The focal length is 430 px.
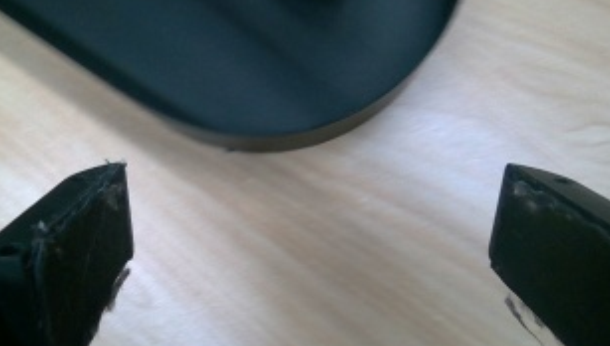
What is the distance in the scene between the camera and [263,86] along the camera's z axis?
0.580ft

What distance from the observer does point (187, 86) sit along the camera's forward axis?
0.578ft

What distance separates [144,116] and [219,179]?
42mm

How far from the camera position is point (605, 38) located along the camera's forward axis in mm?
181

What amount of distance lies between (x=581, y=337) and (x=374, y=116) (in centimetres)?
11.4

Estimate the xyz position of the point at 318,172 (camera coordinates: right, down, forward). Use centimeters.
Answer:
(0.5, 0.0, 17.2)

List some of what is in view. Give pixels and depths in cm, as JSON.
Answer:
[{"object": "tray", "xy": [181, 40], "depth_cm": 18.0}]

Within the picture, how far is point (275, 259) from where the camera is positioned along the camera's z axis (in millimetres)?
168

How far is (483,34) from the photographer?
181mm

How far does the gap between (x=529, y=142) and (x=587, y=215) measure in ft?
0.364

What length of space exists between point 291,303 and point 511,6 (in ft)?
0.490

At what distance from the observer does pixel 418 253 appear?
169 millimetres

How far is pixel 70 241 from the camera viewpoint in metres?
0.068

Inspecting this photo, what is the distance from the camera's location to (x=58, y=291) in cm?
6.4

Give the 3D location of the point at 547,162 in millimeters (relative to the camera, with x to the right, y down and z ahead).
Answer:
(93, -4, 174)
